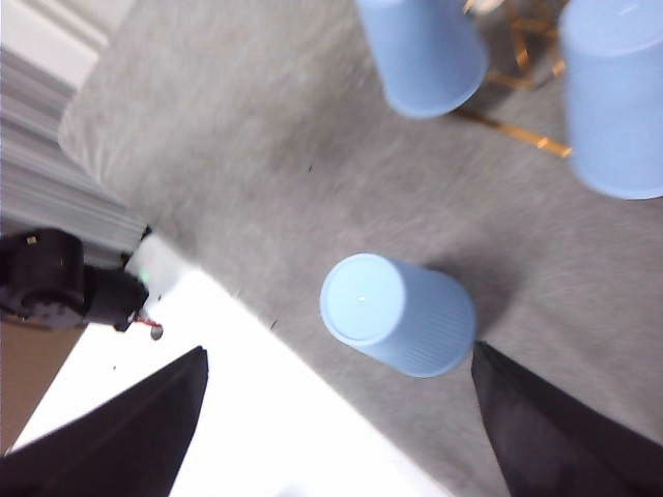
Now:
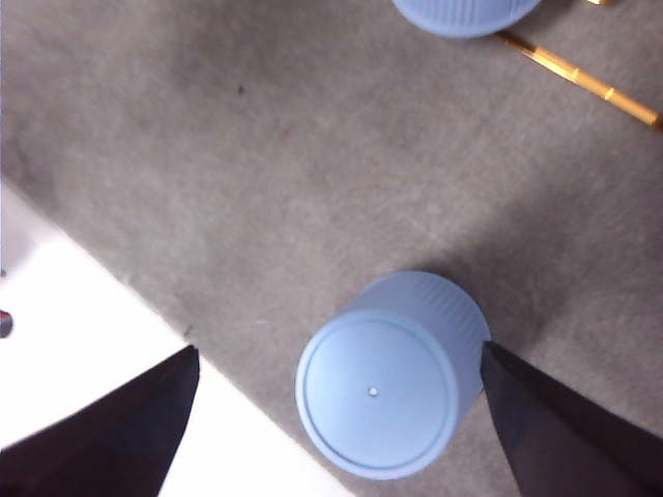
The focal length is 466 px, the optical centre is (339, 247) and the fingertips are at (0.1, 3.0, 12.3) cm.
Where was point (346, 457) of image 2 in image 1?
[347, 337]
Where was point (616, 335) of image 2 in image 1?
[560, 301]
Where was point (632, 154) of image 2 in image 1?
[558, 178]
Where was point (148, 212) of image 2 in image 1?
[252, 250]
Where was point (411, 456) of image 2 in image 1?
[380, 330]
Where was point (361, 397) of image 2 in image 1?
[354, 302]
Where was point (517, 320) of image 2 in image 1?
[491, 296]
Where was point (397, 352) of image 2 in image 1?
[373, 274]
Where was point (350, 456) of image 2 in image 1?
[349, 335]
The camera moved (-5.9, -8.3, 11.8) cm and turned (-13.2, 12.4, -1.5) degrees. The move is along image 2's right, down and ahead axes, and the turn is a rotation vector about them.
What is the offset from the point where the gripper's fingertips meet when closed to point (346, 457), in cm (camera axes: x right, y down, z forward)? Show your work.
Match in image 1: (347, 337)
Lens distortion: small
Without the rotation = (347, 337) rotated by (13.2, -12.4, 1.5) degrees = (244, 228)
Parallax in y = 228 − 457 = -229 px
Pixels from centre = 228 − 247 = -19 px
Depth = (focal length × move down − pixels from centre × move ahead) / parallax = (466 × (-8.3) − (-19) × 11.8) / (-229) = (-3867.8 − (-224.2)) / (-229) = -3643.6 / (-229) = 15.9 cm
Right of the camera = (x − centre x) × depth / focal length = (346 − 339) × 15.9 / 466 = 0.2 cm
Down from the camera = (y − centre y) × depth / focal length = (457 − 247) × 15.9 / 466 = 7.2 cm
From the fingertips = (right, down, depth) − fingertips = (0.2, 7.2, 15.9) − (0.1, 3.0, 12.3) = (0.1, 4.2, 3.6) cm
Between the fingers? no
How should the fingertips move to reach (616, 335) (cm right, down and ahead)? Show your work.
Match in image 1: (560, 301)
Lens distortion: small
Without the rotation = (560, 301) rotated by (13.2, -12.4, 1.5) degrees = (446, 197)
Parallax in x = 446 − 616 = -170 px
Pixels from centre = 446 − 339 = 107 px
Depth = (focal length × move right − pixels from centre × move ahead) / parallax = (466 × (-5.9) − 107 × 11.8) / (-170) = (-2749.4 − 1262.6) / (-170) = -4012 / (-170) = 23.6 cm
Right of the camera = (x − centre x) × depth / focal length = (616 − 339) × 23.6 / 466 = 14.0 cm
Down from the camera = (y − centre y) × depth / focal length = (335 − 247) × 23.6 / 466 = 4.5 cm
From the fingertips = (right, down, depth) − fingertips = (14.0, 4.5, 23.6) − (0.1, 3.0, 12.3) = (13.9, 1.5, 11.3) cm
Between the fingers? no
